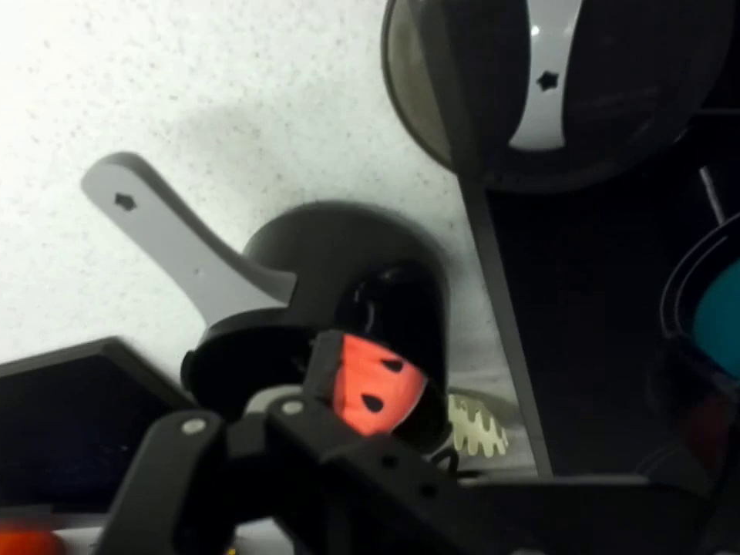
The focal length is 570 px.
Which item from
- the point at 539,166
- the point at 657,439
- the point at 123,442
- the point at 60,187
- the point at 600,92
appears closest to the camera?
the point at 600,92

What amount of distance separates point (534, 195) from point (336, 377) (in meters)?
0.144

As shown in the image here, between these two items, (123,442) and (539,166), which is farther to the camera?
(123,442)

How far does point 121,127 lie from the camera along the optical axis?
25.3 cm

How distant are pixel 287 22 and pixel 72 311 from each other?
24.6 cm

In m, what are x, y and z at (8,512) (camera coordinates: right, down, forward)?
(-0.202, 0.131, 0.321)

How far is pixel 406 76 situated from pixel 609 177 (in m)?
0.091

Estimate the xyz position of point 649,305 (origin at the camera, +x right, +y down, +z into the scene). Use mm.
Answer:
(139, 14, 277)

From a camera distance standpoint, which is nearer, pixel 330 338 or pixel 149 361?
pixel 330 338

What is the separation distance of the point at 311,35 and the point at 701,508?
19.2cm

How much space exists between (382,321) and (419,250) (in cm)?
5.4

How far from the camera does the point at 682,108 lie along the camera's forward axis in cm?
20.0

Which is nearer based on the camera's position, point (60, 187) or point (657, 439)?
point (60, 187)

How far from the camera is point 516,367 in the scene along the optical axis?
1.091 ft

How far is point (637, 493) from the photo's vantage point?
0.299ft

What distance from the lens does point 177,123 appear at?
0.247 m

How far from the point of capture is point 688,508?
87 mm

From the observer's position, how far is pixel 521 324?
303 mm

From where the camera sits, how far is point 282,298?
0.684 ft

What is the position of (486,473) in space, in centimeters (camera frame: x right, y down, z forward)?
(9.0, 15.2, 43.5)

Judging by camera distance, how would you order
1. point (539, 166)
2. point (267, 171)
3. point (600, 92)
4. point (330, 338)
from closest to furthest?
point (330, 338)
point (600, 92)
point (539, 166)
point (267, 171)

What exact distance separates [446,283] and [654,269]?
96 mm

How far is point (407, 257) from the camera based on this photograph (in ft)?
0.803
